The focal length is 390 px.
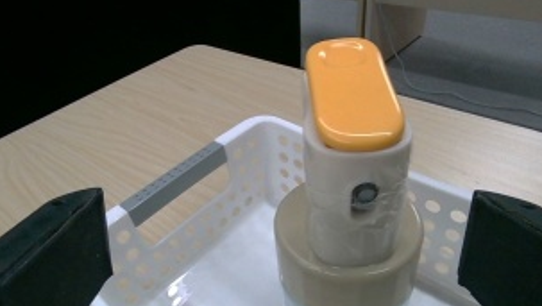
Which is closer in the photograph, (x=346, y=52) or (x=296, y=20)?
(x=346, y=52)

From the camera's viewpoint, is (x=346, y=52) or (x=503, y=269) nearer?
(x=503, y=269)

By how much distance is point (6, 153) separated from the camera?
427mm

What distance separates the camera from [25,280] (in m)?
0.06

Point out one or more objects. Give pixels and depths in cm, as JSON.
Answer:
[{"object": "bottle", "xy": [347, 231], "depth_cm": 13.3}]

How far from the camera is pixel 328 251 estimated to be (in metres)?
0.14

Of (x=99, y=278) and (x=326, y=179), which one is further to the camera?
(x=326, y=179)

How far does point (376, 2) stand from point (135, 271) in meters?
1.68

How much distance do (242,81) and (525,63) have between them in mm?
1818

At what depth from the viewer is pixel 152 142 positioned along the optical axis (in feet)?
1.37

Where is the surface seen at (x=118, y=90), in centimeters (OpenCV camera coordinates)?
(-20.9, -8.6, 52.6)

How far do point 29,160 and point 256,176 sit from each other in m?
0.28

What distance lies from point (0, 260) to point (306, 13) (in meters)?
2.59

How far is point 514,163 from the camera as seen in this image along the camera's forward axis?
1.127 feet

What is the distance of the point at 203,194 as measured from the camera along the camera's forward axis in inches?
13.53

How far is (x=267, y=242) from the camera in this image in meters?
0.29

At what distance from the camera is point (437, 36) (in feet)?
7.10

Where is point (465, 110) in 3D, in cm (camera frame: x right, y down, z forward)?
(76.8, -16.8, 159.9)
